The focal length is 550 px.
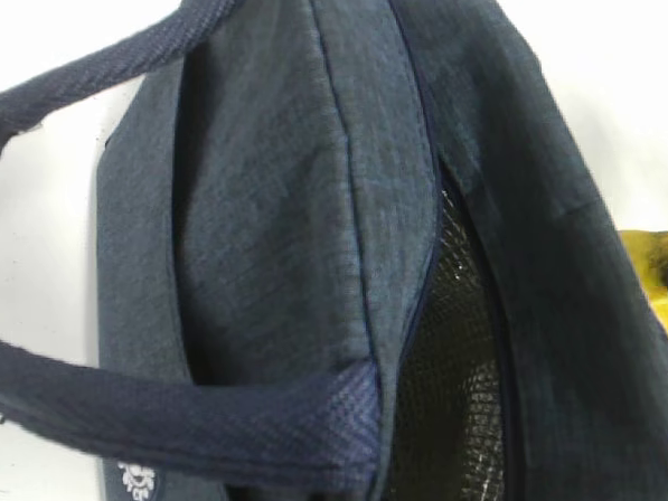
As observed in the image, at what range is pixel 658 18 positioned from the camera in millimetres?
443

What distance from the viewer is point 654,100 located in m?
0.439

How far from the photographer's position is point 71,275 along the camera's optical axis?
27.6cm

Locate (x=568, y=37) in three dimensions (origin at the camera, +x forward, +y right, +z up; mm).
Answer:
(418, 179, 162)

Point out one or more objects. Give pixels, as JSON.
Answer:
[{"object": "small white emblem", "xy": [138, 480]}]

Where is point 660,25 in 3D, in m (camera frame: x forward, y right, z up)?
(0.444, 0.264, 0.182)

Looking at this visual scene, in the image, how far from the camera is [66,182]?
28.0cm

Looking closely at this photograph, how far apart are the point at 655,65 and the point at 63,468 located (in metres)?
0.493

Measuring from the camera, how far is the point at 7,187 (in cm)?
27.5

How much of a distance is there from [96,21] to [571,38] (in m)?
0.335

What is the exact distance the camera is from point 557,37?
16.32 inches

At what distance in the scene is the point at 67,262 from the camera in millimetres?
277

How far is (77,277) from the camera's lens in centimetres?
27.7
